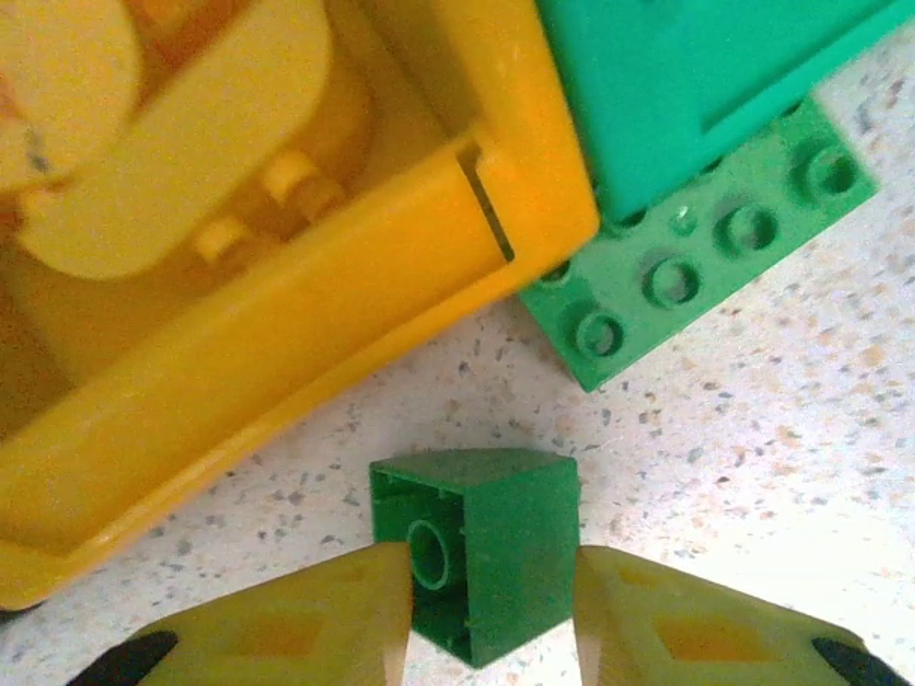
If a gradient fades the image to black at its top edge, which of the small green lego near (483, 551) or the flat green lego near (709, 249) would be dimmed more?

the flat green lego

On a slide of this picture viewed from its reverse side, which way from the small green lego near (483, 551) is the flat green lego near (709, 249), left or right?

left

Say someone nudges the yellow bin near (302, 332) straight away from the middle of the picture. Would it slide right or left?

left

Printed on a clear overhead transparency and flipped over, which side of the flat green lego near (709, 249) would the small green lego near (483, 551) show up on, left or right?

right

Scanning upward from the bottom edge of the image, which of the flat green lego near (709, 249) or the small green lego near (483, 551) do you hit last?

the flat green lego

